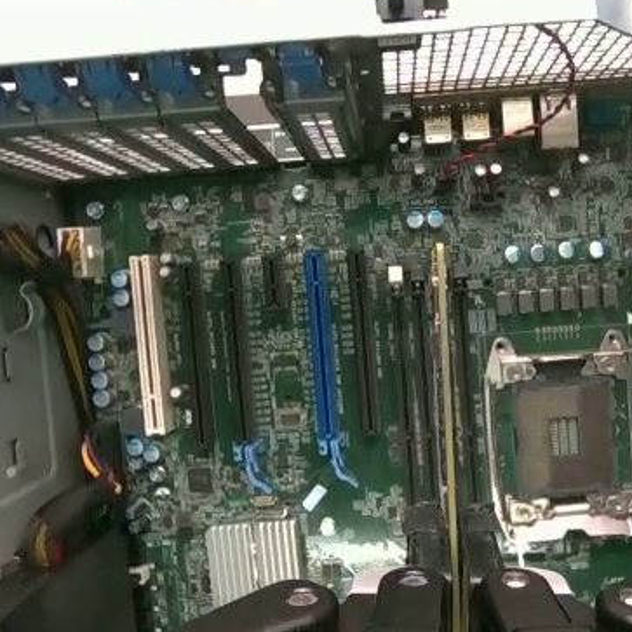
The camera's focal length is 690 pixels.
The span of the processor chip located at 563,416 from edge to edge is 5 centimeters.
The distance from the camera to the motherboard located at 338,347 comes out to 34 centimeters.
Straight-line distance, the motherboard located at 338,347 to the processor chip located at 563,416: 12 centimeters.
